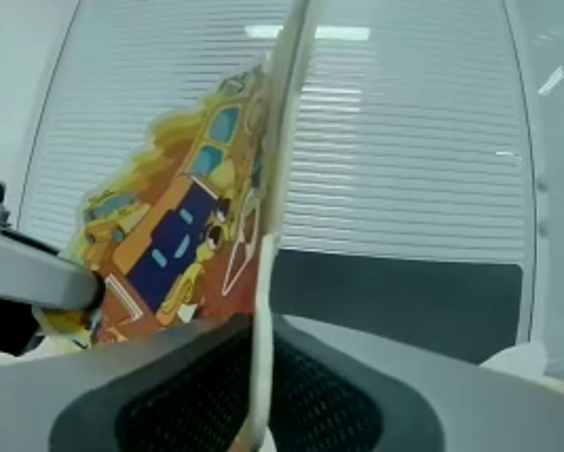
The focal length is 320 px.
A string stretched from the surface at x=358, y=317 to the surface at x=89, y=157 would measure 717 mm.
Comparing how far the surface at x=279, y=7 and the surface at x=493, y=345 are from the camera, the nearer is the surface at x=493, y=345.
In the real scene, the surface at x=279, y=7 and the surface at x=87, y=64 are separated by 568 mm, point to point.
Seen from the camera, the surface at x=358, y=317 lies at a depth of 606 mm.
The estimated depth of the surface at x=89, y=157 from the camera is 704 mm.
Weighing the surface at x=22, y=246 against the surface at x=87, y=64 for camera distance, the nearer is the surface at x=22, y=246.
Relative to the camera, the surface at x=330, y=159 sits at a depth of 655 mm.
